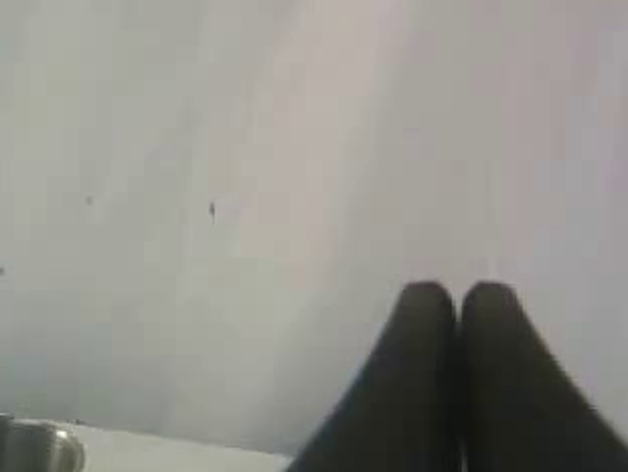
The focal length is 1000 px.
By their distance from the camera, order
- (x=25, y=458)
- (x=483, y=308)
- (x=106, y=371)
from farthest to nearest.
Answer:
(x=106, y=371) > (x=25, y=458) > (x=483, y=308)

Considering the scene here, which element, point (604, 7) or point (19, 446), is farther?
point (604, 7)

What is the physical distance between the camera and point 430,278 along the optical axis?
82.2 cm

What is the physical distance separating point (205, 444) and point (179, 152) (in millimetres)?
249

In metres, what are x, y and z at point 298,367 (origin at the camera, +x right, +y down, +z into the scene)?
(-0.011, 0.108, 0.856)

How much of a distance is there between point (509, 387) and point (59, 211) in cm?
80.6

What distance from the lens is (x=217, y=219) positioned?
2.762 ft

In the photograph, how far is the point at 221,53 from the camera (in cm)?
81.3

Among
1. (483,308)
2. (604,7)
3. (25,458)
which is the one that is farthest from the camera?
(604,7)

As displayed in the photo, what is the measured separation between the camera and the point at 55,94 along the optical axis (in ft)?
2.769

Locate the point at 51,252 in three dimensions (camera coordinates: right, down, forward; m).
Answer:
(-0.215, 0.011, 0.871)

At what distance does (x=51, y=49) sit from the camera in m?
0.837

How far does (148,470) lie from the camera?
2.531 feet

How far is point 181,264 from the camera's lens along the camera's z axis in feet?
2.805

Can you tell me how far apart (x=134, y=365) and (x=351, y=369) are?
0.182 m

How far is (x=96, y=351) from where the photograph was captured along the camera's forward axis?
0.882 m

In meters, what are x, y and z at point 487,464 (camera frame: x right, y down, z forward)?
(0.014, 0.018, 0.082)

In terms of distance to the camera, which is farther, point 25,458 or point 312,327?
point 312,327

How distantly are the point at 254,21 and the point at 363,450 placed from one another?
2.453 feet

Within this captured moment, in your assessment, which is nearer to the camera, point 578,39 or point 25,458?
point 25,458

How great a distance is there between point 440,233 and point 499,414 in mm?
731

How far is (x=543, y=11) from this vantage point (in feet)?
2.487

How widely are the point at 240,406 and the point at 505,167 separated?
0.299m
